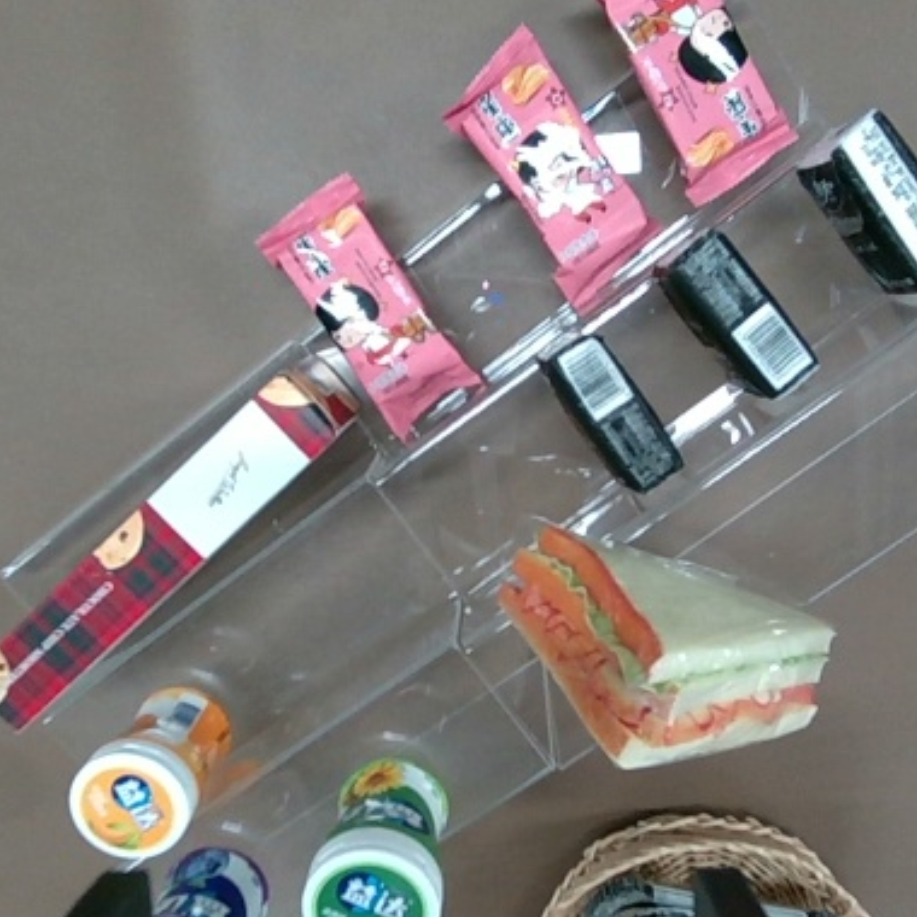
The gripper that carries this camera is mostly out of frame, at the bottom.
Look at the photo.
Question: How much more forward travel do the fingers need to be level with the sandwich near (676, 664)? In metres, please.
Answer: 0.155 m from the fingertips.

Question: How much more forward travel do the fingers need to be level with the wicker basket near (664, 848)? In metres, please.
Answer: 0.369 m from the fingertips.

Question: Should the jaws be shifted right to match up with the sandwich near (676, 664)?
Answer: Yep.

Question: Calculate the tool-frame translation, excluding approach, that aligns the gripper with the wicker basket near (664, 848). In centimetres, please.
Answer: Shift 10.9 cm right and 16.4 cm down.

